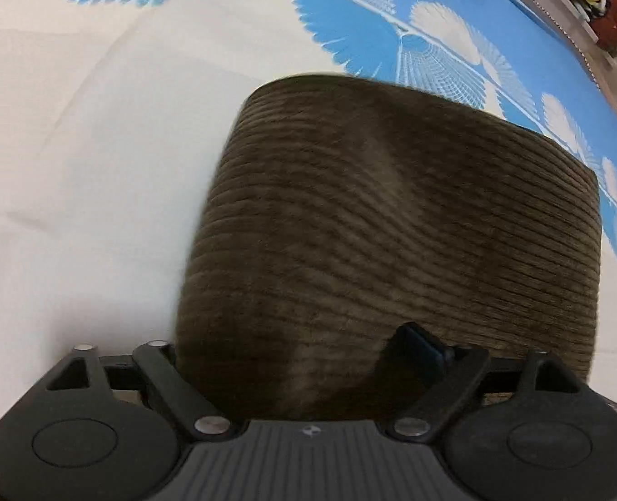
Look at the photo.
- estimated 3D distance, point column 44, row 205 to point column 187, row 175: 10 centimetres
- point column 191, row 108 → the sheet located at column 73, row 160 length: 9 centimetres
- the sheet located at column 73, row 160 observed depth: 17 centimetres
- camera range to point column 187, row 175: 20 centimetres
- point column 44, row 205 compared to point column 191, row 108, nearer: point column 44, row 205
